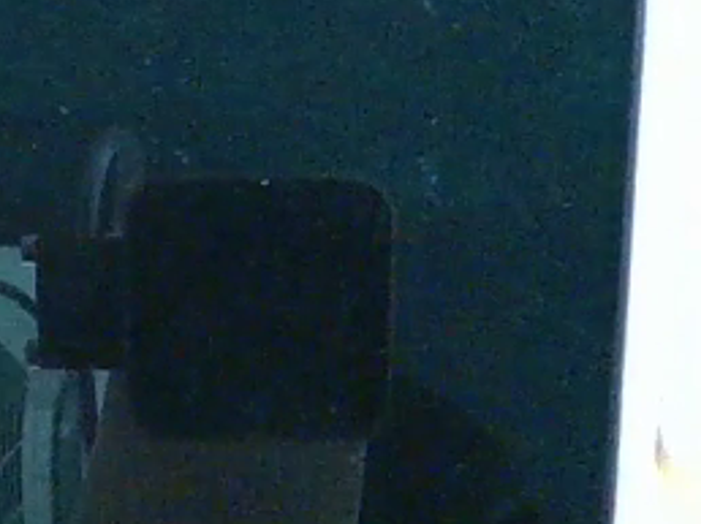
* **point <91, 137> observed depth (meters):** 0.087
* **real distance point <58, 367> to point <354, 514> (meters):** 0.027
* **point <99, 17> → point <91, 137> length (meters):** 0.010
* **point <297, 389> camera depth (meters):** 0.088
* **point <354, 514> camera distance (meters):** 0.088
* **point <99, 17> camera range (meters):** 0.088
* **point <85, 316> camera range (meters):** 0.086
